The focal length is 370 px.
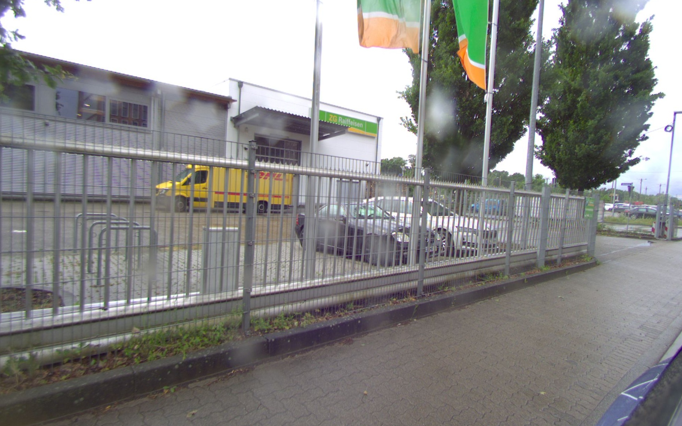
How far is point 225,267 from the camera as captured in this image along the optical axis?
660 cm

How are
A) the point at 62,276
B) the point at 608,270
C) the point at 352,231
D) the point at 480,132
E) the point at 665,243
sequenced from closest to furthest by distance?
the point at 352,231 < the point at 62,276 < the point at 608,270 < the point at 480,132 < the point at 665,243

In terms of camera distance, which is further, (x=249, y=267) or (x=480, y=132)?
(x=480, y=132)

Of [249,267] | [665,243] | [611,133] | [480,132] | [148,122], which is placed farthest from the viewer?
[148,122]

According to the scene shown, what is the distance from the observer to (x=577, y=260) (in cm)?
910

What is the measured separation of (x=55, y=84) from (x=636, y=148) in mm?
23817

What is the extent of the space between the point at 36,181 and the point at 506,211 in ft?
20.6

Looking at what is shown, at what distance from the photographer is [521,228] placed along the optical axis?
7.14 m

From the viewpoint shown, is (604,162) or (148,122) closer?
(604,162)

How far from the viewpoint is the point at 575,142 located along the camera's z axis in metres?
19.7

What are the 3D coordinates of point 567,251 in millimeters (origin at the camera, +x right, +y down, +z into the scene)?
(5421, 904, 8924)

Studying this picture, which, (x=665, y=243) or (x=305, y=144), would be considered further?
(x=305, y=144)

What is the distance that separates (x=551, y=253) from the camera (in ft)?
26.4

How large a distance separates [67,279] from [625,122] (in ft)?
75.5

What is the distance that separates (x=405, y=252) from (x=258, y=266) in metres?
3.28

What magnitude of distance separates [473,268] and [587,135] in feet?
62.9

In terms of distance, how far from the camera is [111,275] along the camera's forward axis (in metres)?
5.52

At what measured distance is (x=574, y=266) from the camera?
25.9 ft

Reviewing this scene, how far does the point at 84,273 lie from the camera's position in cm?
564

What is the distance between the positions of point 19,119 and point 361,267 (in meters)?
19.6

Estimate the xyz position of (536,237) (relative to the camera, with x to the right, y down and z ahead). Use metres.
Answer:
(3.80, 0.45, 7.23)

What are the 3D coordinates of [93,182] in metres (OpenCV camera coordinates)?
(-1.65, -0.19, 2.44)

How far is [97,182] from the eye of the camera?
256 centimetres
